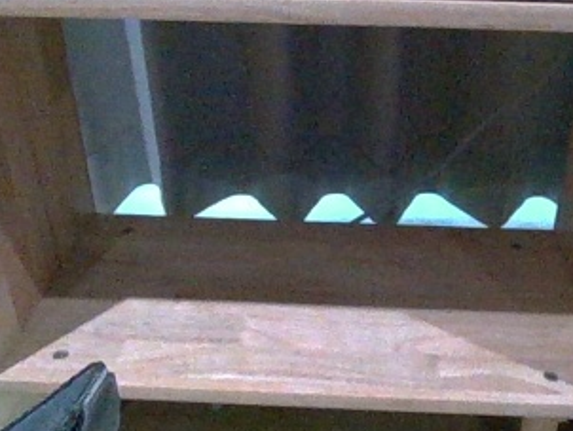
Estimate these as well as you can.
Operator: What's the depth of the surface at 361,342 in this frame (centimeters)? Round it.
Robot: 71 centimeters
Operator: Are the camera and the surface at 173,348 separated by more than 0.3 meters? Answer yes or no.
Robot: Yes
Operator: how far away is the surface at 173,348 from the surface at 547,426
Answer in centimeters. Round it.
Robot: 36 centimeters
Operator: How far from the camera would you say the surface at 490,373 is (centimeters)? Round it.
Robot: 67 centimeters
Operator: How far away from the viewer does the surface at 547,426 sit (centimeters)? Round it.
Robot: 69 centimeters
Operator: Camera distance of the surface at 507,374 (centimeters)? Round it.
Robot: 66 centimeters
